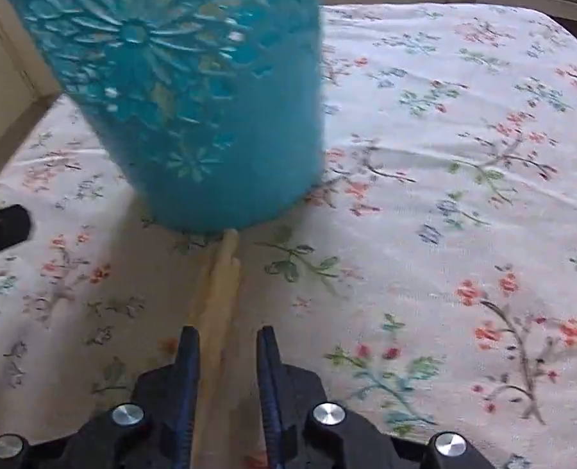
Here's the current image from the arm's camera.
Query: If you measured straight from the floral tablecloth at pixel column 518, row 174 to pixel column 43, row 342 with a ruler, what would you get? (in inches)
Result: approximately 9.4 in
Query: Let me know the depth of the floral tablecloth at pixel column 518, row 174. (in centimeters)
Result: approximately 17.3 cm
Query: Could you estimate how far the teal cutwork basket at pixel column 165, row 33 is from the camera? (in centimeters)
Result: approximately 9.9 cm
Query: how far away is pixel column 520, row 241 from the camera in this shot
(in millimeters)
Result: approximately 148 mm
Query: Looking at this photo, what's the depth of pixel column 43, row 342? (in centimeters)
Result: approximately 14.5 cm
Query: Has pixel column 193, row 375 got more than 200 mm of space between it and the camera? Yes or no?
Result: no
